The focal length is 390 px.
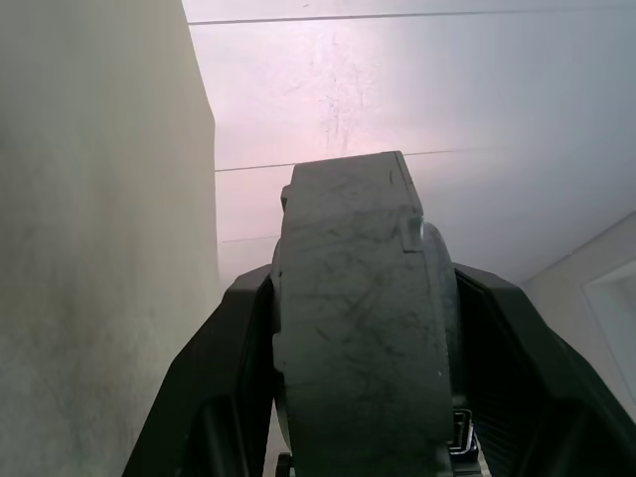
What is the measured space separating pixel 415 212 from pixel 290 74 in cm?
73.3

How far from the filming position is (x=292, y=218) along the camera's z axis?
8.8cm

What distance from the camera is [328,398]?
68 mm

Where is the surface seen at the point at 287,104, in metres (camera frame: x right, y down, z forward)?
(-0.065, -0.278, 0.795)

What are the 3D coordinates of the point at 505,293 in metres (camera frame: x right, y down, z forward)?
(0.036, 0.010, 0.075)

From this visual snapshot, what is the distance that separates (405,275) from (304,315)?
0.81 inches

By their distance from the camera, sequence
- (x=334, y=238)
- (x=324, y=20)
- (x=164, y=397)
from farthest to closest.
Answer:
(x=324, y=20)
(x=334, y=238)
(x=164, y=397)

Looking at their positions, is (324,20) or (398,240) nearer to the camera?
(398,240)

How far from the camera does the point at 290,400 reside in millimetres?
69

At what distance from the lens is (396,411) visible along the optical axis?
66mm

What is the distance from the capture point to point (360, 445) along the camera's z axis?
0.216 ft

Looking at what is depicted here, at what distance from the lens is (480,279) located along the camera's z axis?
0.261 ft

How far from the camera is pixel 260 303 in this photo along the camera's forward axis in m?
0.08

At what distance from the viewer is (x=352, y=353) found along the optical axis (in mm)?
70

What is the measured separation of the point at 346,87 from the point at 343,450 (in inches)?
31.31

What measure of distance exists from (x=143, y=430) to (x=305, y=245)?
0.04 metres

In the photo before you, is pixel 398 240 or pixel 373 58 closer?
pixel 398 240
